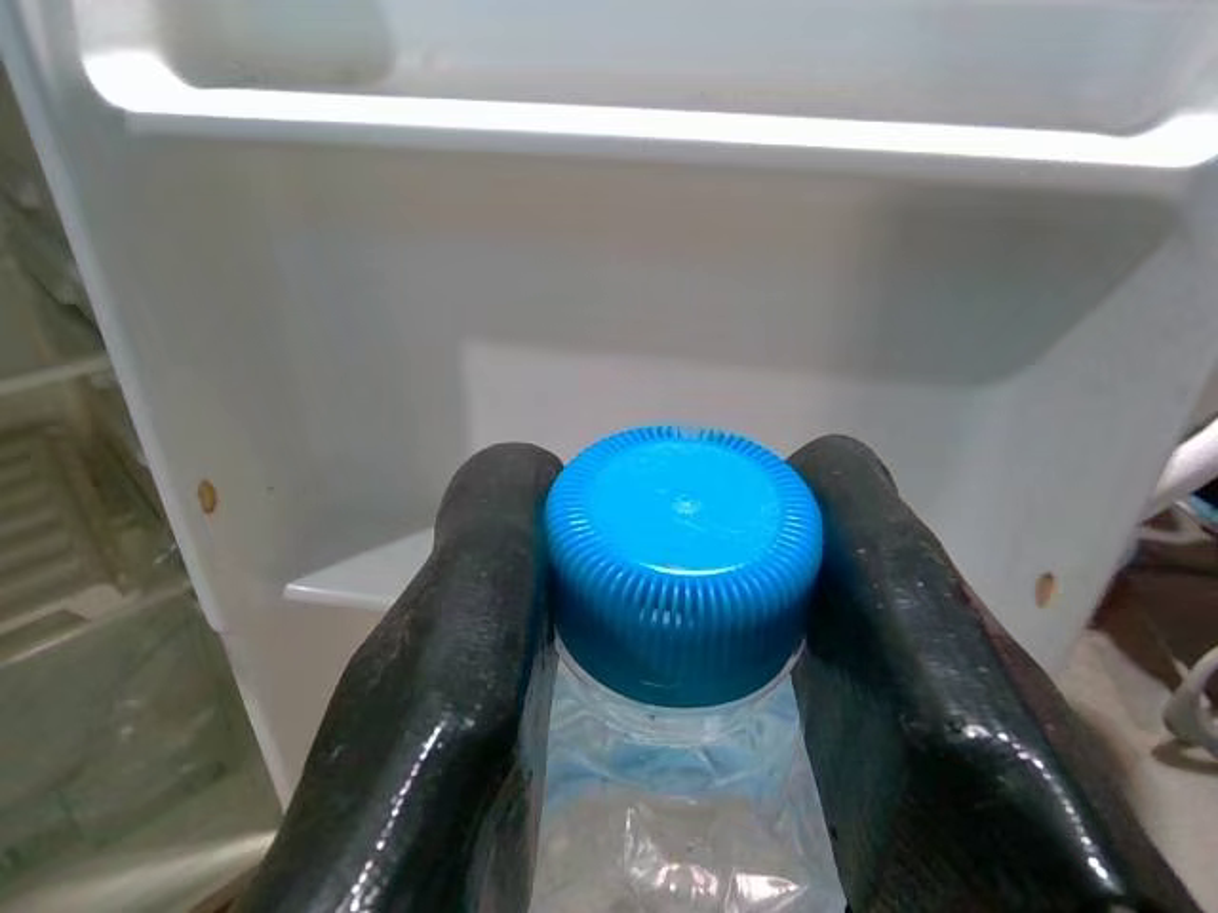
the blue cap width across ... 26 millimetres
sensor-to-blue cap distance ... 77 millimetres
